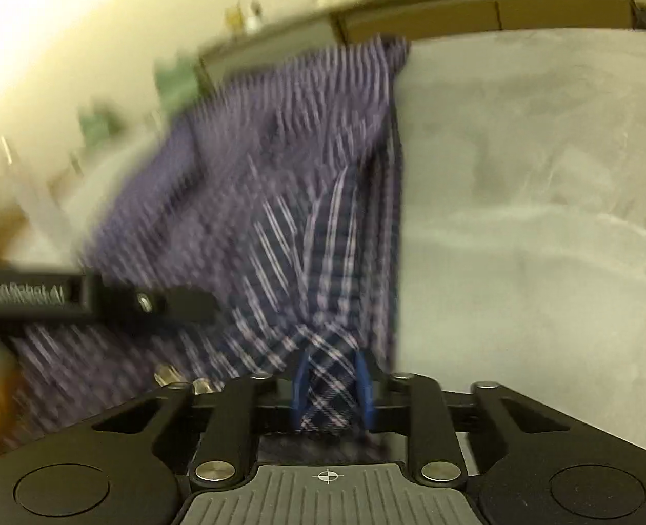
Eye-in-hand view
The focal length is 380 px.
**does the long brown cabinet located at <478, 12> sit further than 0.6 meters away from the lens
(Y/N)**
Y

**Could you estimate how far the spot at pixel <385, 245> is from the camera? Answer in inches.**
9 inches

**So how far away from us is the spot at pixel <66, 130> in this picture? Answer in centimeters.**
218 centimeters

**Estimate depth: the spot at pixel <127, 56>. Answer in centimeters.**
174 centimeters

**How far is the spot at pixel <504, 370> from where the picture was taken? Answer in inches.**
6 inches

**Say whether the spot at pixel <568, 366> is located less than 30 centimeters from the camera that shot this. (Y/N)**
Y

